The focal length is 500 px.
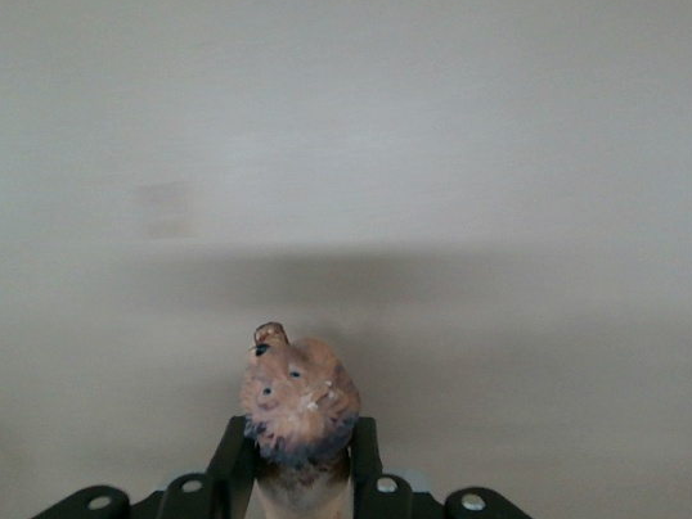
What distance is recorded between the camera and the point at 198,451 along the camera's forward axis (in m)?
0.28

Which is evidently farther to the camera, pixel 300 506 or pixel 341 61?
pixel 341 61

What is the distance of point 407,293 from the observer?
26.8 centimetres

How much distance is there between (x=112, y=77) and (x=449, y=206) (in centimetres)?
18.7

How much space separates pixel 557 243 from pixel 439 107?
9.5 cm

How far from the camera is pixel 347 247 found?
26.4cm

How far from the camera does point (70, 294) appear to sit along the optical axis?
0.27 m

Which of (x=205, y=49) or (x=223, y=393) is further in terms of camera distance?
(x=223, y=393)

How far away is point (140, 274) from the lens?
0.870 feet

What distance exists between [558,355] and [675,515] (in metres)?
0.12

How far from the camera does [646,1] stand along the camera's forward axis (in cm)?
24.9

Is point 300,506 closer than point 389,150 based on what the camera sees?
Yes

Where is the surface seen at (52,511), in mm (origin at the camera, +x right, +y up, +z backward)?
(-63, -54, -104)

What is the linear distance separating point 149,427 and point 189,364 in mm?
44

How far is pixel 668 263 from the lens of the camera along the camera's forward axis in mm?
266

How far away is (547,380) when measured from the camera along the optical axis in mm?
274

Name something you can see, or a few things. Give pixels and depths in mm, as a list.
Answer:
- lion statue [299,418]: 144 mm

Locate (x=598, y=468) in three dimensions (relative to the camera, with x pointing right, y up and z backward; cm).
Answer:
(14.1, -11.7, -28.1)
